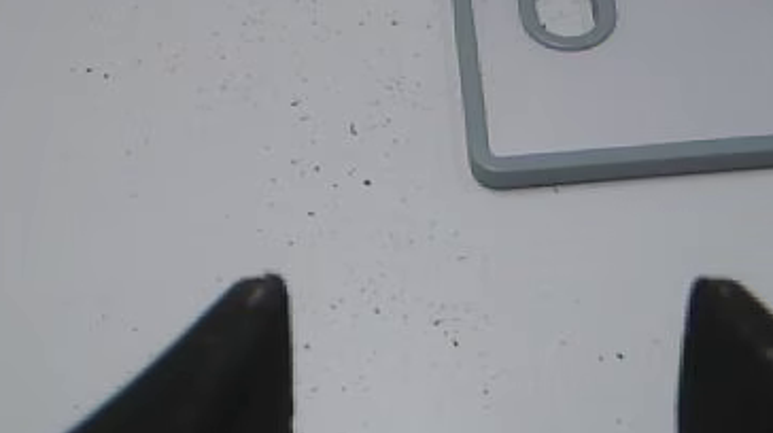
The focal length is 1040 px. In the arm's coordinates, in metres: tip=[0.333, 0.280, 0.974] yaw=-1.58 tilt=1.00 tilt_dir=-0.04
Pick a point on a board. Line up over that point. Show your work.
Board: pixel (631, 158)
Spot straight below the gripper: below the image
Error right in the image ≈ 0.067 m
Error up in the image ≈ 0.166 m
Image right, in the arm's axes = (cos(yaw), sin(yaw)) = (cos(-1.58), sin(-1.58)) = (-0.009, -1.000)
Image up, in the arm's axes = (-sin(yaw), cos(yaw)) = (1.000, -0.009)
Move = error right × image right + error up × image up = 0.067 × (-0.009, -1.000) + 0.166 × (1.000, -0.009) = (0.165, -0.068) m
Goal = tip + move = (0.333, 0.280) + (0.165, -0.068) = (0.498, 0.212) m
Distance to move = √(0.165² + (-0.068)²) = 0.178 m
Lined up before moving (within 0.02 m)? 0.178 ≥ 0.02, so no
